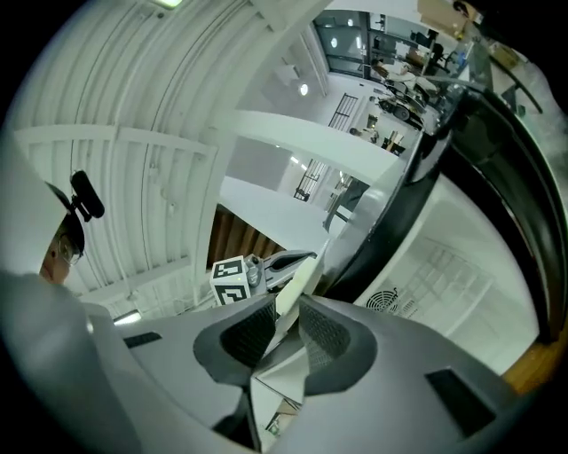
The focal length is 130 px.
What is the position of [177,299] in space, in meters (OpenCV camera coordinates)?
(-3.466, 2.251, 3.322)

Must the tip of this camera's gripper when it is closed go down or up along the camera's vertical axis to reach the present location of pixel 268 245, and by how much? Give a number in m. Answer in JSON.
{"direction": "down", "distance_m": 0.447}

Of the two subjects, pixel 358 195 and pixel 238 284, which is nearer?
pixel 238 284

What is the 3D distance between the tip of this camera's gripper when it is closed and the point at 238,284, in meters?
0.195

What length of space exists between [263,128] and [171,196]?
7.011ft

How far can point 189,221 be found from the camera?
8.524 ft

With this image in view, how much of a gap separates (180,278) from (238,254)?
6.245ft

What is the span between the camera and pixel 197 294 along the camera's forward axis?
353.4 centimetres

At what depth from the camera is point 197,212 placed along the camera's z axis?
2.466 m

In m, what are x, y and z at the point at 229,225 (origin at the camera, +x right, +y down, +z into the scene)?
(-1.512, -0.101, 3.438)

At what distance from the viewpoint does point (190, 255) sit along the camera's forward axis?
2975 millimetres

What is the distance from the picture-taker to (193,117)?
1.637m

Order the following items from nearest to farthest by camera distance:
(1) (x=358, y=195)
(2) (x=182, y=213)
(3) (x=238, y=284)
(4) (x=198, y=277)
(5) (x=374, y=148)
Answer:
(3) (x=238, y=284), (5) (x=374, y=148), (1) (x=358, y=195), (2) (x=182, y=213), (4) (x=198, y=277)

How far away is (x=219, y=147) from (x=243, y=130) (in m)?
0.682

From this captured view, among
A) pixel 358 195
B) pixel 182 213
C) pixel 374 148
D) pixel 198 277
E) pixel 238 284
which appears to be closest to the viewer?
pixel 238 284

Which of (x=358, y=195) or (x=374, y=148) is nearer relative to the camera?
(x=374, y=148)

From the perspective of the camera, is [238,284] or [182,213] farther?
[182,213]

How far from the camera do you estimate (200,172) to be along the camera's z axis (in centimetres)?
221.3

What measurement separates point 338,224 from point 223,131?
8.314ft

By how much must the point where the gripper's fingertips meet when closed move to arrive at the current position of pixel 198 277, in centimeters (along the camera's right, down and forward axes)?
(-247.5, 133.0, 318.5)

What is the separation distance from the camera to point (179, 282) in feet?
10.420

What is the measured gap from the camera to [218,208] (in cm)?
299.5

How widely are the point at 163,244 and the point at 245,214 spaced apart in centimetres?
208.0

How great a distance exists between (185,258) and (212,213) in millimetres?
1573

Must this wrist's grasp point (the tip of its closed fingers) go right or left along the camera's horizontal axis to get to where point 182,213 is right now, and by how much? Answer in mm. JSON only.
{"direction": "left", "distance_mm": 2238}

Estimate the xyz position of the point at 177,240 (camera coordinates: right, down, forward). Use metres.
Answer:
(-2.556, 0.269, 2.669)

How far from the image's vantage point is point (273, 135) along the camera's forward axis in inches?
56.03
